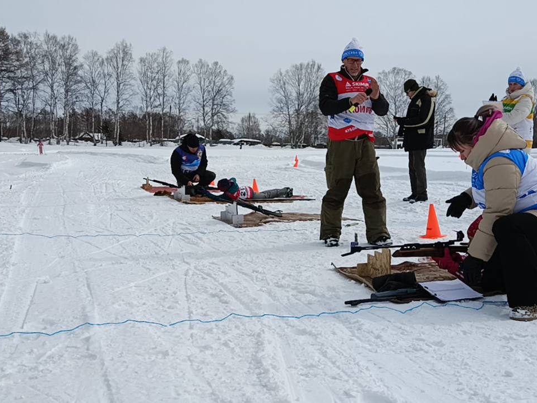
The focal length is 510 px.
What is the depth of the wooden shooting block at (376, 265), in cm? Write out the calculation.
Opposite edges: (356, 266), (391, 266)
Physical size ~ 28.0 cm
Size in pixels = 391 - 356 = 35 px
Depth = focal length * physical size / size in pixels = 510 * 28.0 / 35 = 408.0 cm
